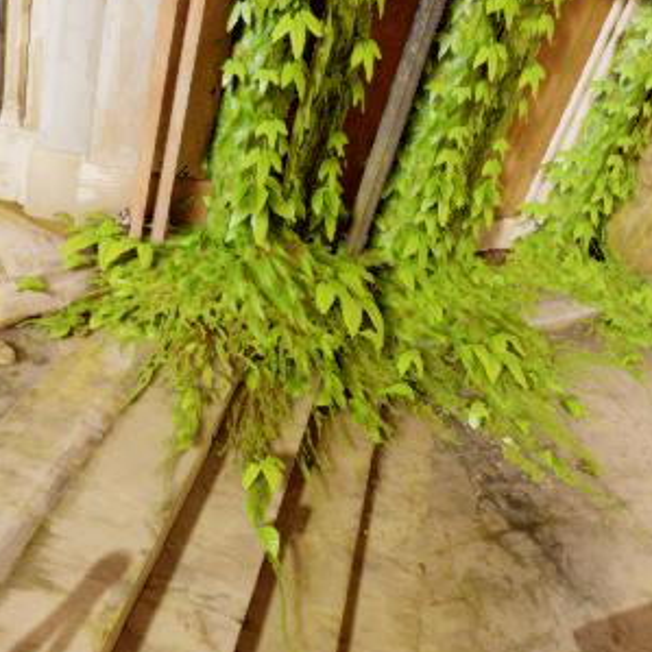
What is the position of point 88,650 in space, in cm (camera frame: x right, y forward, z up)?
(-77, 238, -105)

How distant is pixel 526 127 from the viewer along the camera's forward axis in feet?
20.7

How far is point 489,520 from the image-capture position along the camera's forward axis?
4.17 m

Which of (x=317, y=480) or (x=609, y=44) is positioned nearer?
(x=317, y=480)

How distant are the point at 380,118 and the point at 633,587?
3576 millimetres

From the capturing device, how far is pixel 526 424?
15.9 feet

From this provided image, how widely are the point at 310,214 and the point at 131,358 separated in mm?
1870

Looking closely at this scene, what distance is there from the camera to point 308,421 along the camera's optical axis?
416 centimetres

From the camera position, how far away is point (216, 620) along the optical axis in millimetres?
2795

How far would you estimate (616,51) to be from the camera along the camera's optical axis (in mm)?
6065

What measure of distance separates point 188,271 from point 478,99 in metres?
2.45

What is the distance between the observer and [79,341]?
11.8 ft

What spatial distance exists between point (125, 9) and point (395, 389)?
2670 millimetres

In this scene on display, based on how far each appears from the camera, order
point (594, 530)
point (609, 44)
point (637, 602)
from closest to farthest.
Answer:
point (637, 602), point (594, 530), point (609, 44)

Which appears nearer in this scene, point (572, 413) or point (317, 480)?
point (317, 480)

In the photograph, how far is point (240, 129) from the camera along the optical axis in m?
4.10

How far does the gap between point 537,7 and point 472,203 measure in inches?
64.1

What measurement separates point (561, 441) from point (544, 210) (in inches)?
107

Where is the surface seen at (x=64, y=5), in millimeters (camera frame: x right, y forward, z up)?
(-1367, 3600, 1688)

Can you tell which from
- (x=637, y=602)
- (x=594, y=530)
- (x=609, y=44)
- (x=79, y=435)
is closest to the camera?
(x=79, y=435)

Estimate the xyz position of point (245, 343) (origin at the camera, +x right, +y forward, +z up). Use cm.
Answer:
(-43, 381, -8)

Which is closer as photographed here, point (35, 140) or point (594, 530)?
point (35, 140)

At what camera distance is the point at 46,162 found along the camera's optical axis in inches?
159
